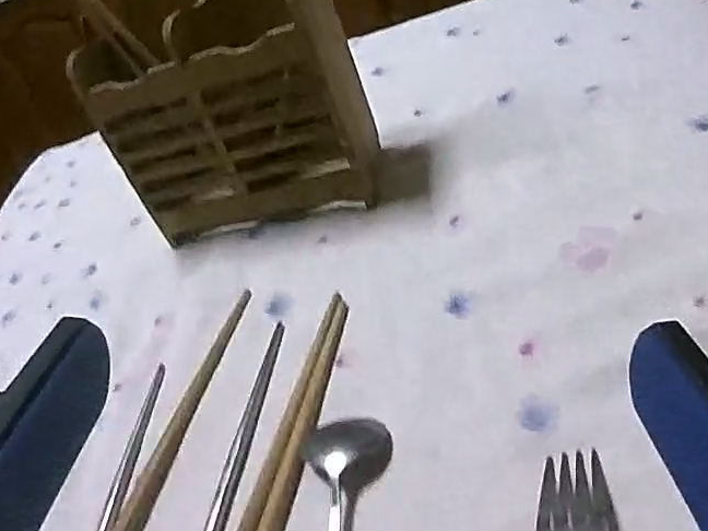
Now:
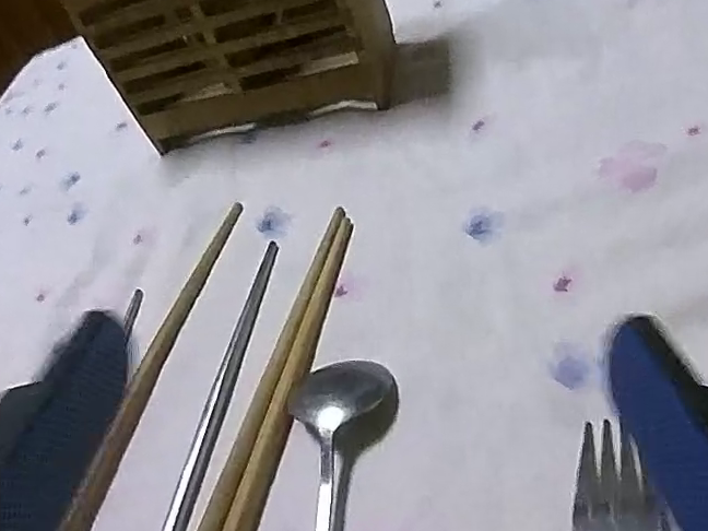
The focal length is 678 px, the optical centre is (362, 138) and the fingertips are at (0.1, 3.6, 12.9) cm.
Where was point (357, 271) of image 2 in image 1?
[352, 345]
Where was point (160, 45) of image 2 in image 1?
[174, 152]
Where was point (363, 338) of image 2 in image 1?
[360, 399]
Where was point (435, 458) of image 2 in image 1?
[424, 494]
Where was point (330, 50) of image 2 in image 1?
[325, 157]
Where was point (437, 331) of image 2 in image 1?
[423, 392]
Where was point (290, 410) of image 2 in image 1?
[301, 457]
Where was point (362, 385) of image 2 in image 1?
[361, 435]
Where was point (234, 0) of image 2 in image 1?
[240, 114]
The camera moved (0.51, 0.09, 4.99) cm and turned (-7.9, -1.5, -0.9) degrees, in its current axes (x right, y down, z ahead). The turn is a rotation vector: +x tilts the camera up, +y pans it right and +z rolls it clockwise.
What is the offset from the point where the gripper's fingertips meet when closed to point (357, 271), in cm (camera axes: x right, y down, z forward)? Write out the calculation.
Same point in image 1: (352, 345)
Lens distortion: too large to triangulate
Depth ≈ 26.0 cm
Right of the camera = (x - centre x) · depth / focal length = (357 - 362) · 26.0 / 678 = -0.2 cm
Down from the camera = (y - centre y) · depth / focal length = (271 - 138) · 26.0 / 678 = 5.1 cm
From the fingertips = (right, down, depth) - fingertips = (-0.2, 5.1, 26.0) - (0.1, 3.6, 12.9) = (-0.3, 1.5, 13.1) cm
Is that point where the fingertips would close? no
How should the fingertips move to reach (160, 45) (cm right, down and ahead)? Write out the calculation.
Same point in image 1: (174, 152)
Lens distortion: too large to triangulate
Depth ≈ 33.2 cm
Right of the camera ≈ -10.3 cm
Down from the camera ≈ -4.7 cm
From the fingertips = (right, down, depth) - fingertips = (-10.3, -4.7, 33.2) - (0.1, 3.6, 12.9) = (-10.4, -8.3, 20.3) cm
Is that point where the fingertips would close? no
